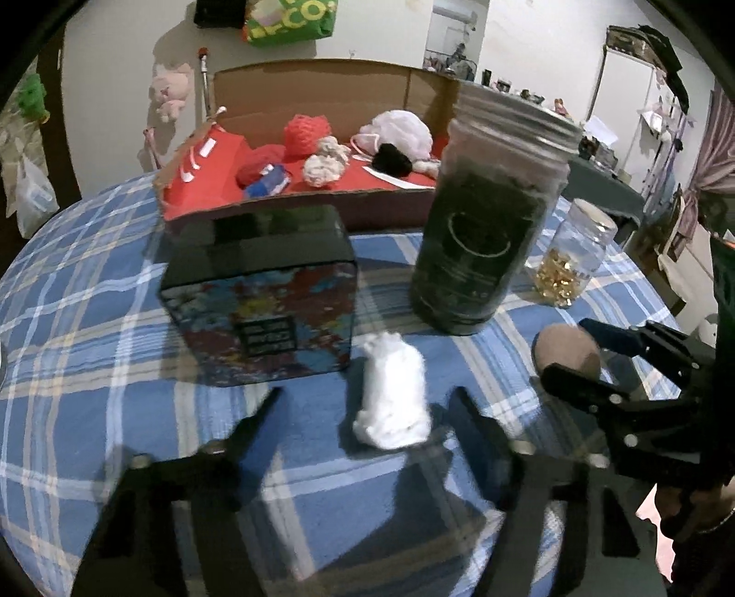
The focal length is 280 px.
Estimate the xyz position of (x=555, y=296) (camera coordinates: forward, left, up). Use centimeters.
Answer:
(18.6, -14.7, 1.7)

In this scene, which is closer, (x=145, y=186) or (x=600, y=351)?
(x=600, y=351)

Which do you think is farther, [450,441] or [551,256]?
[551,256]

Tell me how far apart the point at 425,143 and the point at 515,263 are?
0.28m

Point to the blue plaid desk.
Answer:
(92, 285)

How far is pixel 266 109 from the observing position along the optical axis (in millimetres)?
295

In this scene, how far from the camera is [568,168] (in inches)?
3.31

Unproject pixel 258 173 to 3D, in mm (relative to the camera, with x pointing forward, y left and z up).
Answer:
(230, 105, 140)

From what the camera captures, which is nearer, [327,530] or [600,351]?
[327,530]

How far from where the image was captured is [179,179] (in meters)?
0.17

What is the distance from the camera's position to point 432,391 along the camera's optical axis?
0.435 feet

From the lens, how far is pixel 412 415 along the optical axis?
0.10 meters

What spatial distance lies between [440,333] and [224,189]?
0.740 feet

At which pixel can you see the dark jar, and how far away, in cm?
(487,221), 10.5 cm

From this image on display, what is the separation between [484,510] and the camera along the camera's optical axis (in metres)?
0.10

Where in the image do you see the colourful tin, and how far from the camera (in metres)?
[261, 294], 0.087 metres

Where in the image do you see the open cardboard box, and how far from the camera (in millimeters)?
(322, 92), 300 millimeters

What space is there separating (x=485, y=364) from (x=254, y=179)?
0.829 feet

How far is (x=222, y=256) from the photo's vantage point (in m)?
0.08

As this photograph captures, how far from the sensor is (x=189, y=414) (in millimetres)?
108

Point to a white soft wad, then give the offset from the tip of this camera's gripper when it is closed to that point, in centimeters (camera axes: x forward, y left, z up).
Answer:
[392, 390], offset (-2.2, -1.0, 0.7)

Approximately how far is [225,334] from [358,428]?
6.2 cm
